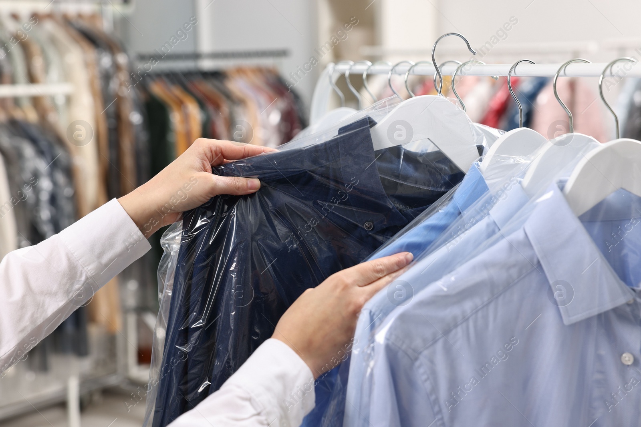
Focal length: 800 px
Estimate the physical length of the beige garment near 109,292 from the picture. Round it.
3 ft
Which one is less deep in the scene, the beige garment near 109,292 or the pink garment near 576,104?
the pink garment
